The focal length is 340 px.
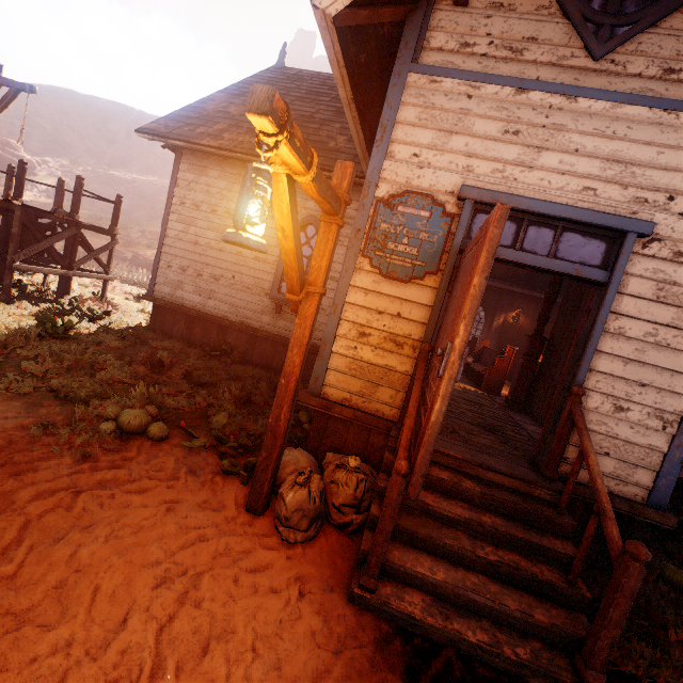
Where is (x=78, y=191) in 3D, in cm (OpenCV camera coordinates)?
(-712, -406, 924)

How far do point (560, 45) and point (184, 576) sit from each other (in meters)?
6.10

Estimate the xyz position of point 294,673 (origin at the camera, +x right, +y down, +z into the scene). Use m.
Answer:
(-0.29, 2.00, 2.05)

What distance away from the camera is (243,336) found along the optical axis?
29.4 ft

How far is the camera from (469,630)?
2.54 metres

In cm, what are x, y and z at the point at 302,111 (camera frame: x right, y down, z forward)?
(-114, -673, 999)

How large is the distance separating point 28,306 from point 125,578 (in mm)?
8962

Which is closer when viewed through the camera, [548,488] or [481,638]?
[481,638]

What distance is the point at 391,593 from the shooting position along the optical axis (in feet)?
8.78

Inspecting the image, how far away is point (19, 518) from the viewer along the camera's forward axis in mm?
2562

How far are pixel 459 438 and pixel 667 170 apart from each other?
3.58m

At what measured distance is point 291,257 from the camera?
268 centimetres

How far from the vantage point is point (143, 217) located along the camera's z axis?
42.6 meters

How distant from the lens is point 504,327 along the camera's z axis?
16.8m

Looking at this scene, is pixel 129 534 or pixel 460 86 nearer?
pixel 129 534

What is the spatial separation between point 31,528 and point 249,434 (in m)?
1.88

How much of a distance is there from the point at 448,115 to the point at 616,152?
5.80 feet

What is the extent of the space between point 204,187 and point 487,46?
7245 mm

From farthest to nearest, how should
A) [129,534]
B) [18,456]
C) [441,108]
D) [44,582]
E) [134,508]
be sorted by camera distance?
[441,108] > [18,456] > [134,508] > [129,534] > [44,582]

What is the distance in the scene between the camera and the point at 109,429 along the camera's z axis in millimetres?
3898

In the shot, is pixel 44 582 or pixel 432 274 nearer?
pixel 44 582

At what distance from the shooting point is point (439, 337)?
362 centimetres

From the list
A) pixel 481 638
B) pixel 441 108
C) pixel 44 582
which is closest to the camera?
pixel 44 582
